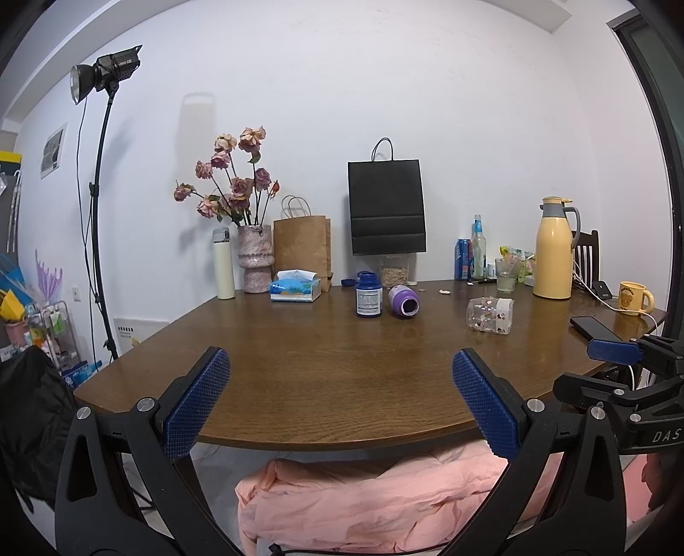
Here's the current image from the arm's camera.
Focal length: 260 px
Point (536, 143) lies at roughly 945 millimetres from the camera.
In the real scene, point (329, 72) and point (548, 258) are separated by 1084 millimetres, point to point.
The segment joining point (393, 343) and point (121, 335) has a length of 1398 millimetres.
Of point (121, 335) and point (393, 343), the one nearer the lens is point (393, 343).
Of point (329, 72) and point (548, 258), nearest the camera position is point (548, 258).
Of point (324, 332) and point (232, 212), the camera is closer to point (324, 332).
Measured in 3D, the distance from point (324, 332) to point (536, 143) is 1363 millimetres.
